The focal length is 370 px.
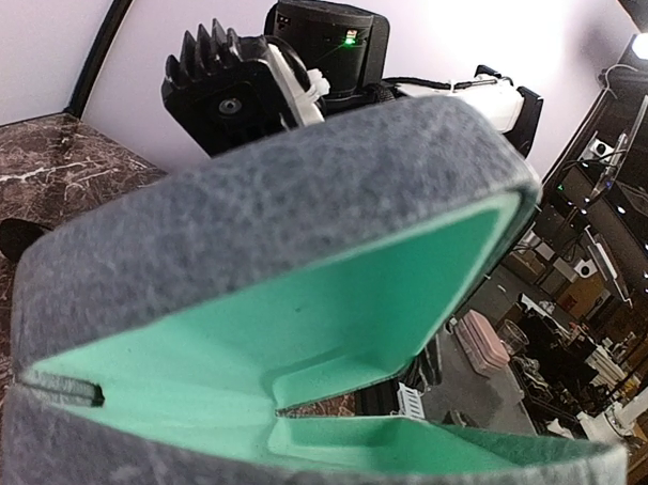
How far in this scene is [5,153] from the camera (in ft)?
1.32

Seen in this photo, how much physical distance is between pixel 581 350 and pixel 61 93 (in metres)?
3.90

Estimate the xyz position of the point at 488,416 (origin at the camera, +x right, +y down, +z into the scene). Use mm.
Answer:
(311, 326, 592)

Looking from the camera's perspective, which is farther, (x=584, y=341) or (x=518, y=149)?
(x=584, y=341)

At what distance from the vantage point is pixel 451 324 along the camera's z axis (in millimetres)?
851

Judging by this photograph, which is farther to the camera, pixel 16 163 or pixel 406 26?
pixel 406 26

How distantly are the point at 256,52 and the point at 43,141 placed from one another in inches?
24.35

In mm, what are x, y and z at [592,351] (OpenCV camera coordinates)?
(2601, 1052, 2782)

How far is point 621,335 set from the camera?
13.054 ft

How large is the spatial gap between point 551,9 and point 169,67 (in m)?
0.84

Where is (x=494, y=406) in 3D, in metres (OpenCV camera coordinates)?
(0.348, 0.332, 0.641)

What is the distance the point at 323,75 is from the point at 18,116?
66.1 cm

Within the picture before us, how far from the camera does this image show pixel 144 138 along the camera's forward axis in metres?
0.73

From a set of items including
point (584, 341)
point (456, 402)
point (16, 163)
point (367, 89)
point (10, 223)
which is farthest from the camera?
point (584, 341)

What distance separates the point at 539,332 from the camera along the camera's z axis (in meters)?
2.98

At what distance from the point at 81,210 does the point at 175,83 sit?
441 mm

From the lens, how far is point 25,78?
0.46 metres

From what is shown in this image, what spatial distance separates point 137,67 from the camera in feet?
2.18

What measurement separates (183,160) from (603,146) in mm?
949

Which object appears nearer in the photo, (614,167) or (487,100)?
(487,100)

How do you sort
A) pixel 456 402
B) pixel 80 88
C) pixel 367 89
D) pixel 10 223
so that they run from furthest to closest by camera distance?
pixel 80 88, pixel 456 402, pixel 10 223, pixel 367 89

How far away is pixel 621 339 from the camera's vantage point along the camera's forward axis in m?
3.93

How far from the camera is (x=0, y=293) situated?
25.6 cm
